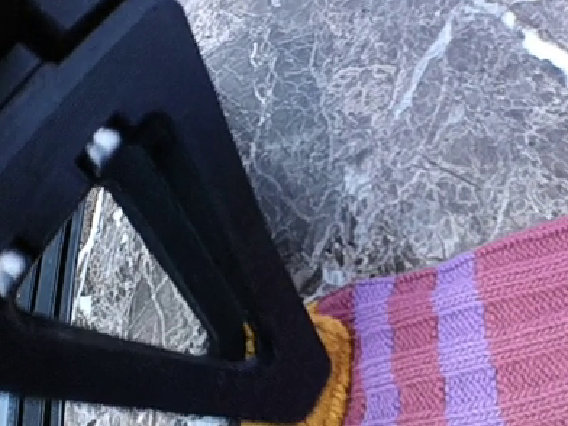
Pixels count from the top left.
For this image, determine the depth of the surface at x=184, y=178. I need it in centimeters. Around 7.8 cm.
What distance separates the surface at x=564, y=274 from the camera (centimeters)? I'd estimate 7.9 cm.
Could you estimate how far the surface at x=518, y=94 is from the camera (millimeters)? Somewhere near 104 mm.
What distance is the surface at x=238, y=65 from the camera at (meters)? 0.187 m, roughly.
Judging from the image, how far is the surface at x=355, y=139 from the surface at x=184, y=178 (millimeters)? Just about 65 mm.
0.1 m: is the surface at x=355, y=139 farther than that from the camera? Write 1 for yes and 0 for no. 1
